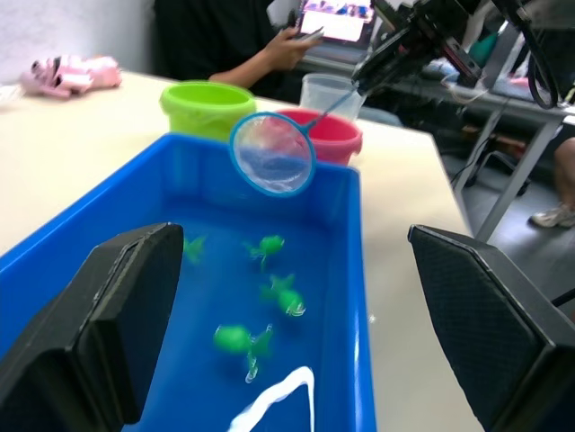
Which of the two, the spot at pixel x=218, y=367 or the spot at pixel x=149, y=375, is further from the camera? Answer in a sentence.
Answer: The spot at pixel x=218, y=367 is farther.
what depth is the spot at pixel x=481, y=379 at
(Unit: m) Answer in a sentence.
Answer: The depth is 0.067 m.
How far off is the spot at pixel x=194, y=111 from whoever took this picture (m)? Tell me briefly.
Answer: Depth: 0.381 m.
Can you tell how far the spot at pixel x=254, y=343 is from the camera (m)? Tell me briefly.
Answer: About 0.219 m from the camera.
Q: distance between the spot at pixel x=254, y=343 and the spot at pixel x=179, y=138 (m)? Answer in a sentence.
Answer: That's roughly 0.202 m.
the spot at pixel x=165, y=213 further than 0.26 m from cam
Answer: Yep.
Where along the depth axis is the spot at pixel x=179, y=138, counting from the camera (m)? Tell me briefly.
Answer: 0.328 m or so.
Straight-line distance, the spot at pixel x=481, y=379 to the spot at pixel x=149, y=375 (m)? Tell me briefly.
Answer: About 0.065 m.
